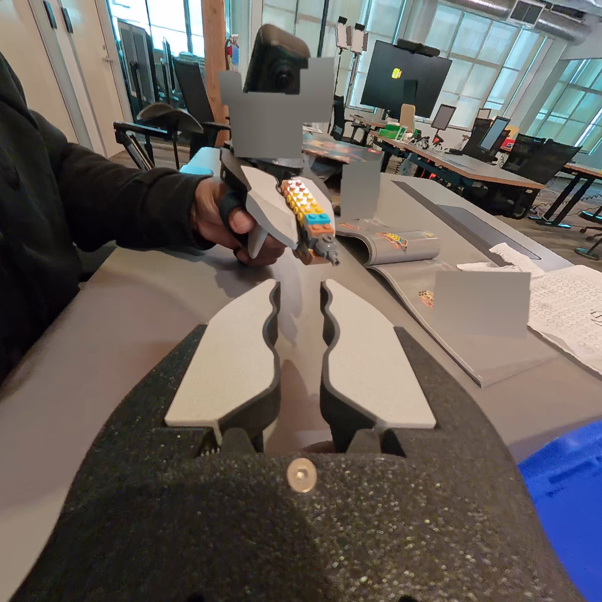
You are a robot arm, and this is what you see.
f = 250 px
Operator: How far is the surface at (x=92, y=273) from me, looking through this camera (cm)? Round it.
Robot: ~29 cm
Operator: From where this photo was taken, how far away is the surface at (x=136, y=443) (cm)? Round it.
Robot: ~6 cm
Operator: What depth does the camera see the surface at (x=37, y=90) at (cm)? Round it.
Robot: ~201 cm
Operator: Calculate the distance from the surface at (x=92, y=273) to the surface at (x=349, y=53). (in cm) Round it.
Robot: ~633 cm
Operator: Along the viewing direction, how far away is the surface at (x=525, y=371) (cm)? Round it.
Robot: ~25 cm
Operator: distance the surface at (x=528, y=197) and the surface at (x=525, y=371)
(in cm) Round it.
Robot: ~300 cm
